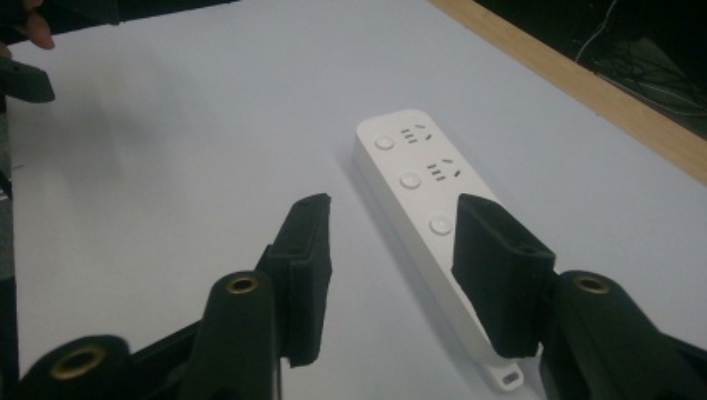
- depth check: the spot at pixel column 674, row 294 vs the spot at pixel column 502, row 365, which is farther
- The spot at pixel column 674, row 294, I'd say.
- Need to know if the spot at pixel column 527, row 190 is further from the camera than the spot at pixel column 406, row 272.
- yep
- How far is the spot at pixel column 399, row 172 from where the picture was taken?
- Maybe 27cm.
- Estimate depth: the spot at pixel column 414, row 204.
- Depth: 25cm.
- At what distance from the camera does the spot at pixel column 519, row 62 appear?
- The spot at pixel column 519, row 62 sits about 42cm away.
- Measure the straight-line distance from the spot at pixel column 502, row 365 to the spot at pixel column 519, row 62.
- Somewhere around 35cm.
